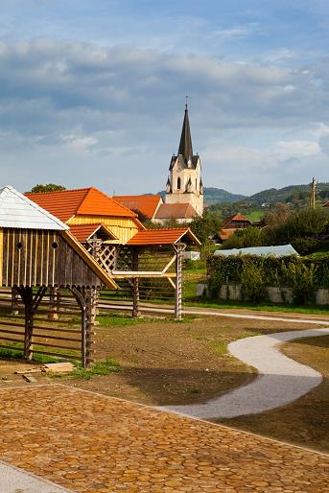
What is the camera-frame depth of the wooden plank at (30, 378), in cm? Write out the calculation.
Edges: (22, 374), (37, 382)
Actual size parallel to the image plane ≈ 38.2 cm
Apparent size = √((37 − 22)² + (382 − 374)²) = 17 px
Focal length ≈ 670 px
Distance from the camera = focal length × actual size / apparent size = 670 × 38.2 / 17 = 1505.5 cm
